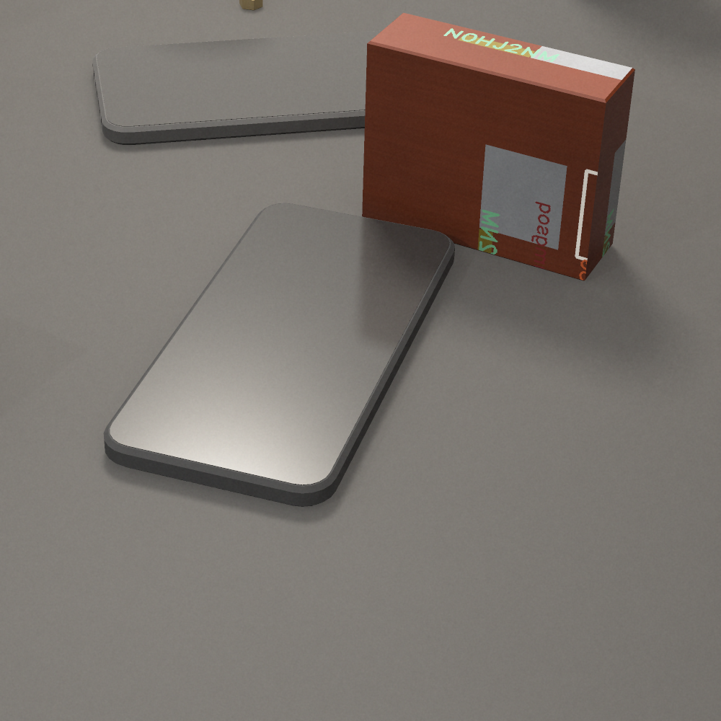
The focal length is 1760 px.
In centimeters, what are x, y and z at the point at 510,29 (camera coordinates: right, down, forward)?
(6.8, -14.9, 79.4)

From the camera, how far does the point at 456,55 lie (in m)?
0.609

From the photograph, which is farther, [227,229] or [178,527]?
[227,229]

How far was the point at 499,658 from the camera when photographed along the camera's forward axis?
476 mm

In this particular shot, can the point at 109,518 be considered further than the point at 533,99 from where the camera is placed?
No

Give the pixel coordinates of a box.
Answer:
(495, 143)

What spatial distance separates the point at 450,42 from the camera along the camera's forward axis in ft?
2.025

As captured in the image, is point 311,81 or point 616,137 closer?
point 616,137

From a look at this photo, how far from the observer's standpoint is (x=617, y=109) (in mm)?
600

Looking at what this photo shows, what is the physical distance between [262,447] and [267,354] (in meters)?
0.048

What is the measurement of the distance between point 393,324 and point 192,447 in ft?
0.301

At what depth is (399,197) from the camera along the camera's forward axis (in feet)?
2.119

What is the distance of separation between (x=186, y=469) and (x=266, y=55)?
0.274 meters

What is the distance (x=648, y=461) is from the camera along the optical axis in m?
0.547

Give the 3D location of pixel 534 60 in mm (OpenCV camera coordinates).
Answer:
(60, -104, 607)

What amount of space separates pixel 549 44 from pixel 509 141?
18.7 centimetres

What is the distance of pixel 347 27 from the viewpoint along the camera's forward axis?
0.791 meters

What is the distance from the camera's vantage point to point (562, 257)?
62.6 centimetres
